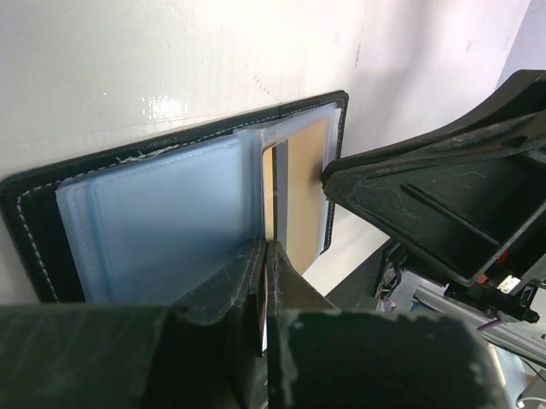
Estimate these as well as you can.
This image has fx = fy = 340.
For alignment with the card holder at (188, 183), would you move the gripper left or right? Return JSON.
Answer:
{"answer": "left"}
